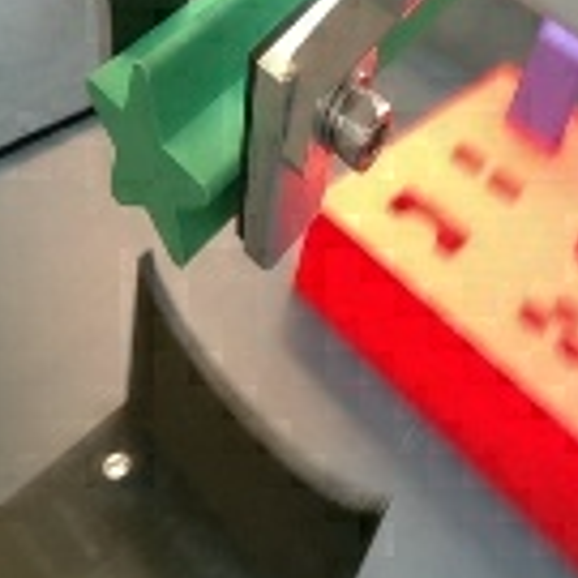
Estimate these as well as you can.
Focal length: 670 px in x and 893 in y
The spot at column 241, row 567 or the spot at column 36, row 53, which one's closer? spot at column 241, row 567
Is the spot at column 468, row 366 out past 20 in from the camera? no
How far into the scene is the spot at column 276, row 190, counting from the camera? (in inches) 4.9
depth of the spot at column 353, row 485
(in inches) 12.8
